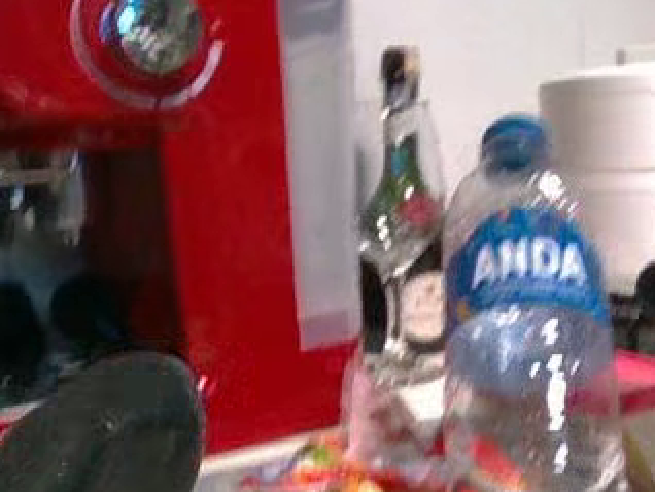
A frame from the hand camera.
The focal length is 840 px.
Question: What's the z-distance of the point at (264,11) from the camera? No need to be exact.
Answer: 46 centimeters

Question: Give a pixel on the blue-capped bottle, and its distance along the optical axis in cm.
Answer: (542,414), 25 centimeters

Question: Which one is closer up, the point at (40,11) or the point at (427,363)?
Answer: the point at (40,11)

